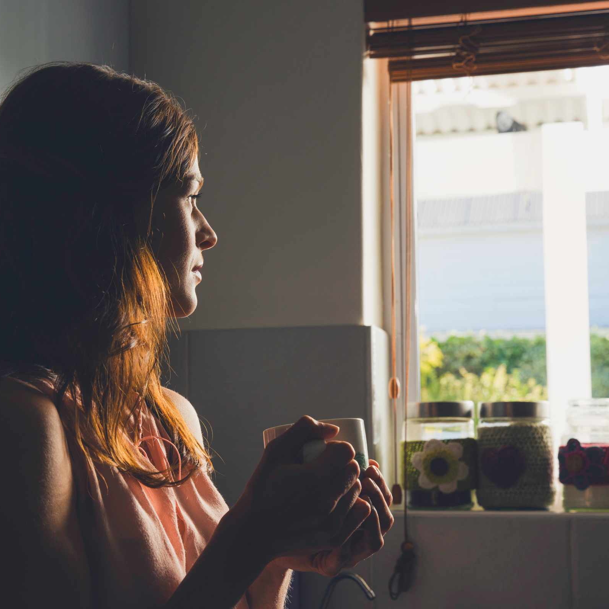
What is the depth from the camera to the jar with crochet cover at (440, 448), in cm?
140.8
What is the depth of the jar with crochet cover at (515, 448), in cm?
137.0
